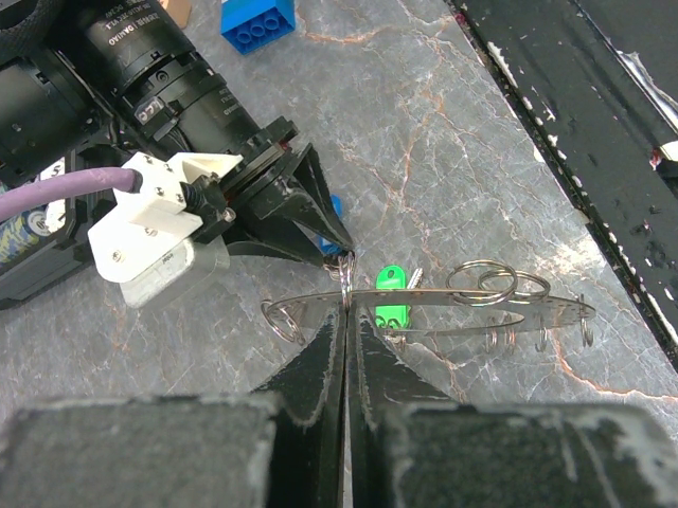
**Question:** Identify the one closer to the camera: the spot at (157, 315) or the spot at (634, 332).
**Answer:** the spot at (634, 332)

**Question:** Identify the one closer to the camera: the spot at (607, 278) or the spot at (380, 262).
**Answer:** the spot at (607, 278)

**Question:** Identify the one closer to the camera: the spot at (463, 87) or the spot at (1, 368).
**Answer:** the spot at (463, 87)

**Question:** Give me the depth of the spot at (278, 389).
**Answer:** about 8.0 cm

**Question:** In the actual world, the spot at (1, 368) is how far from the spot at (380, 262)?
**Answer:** about 46.8 cm

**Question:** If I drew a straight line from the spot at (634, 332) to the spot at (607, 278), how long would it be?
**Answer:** about 3.2 cm

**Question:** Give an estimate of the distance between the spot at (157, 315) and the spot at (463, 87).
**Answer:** about 32.6 cm

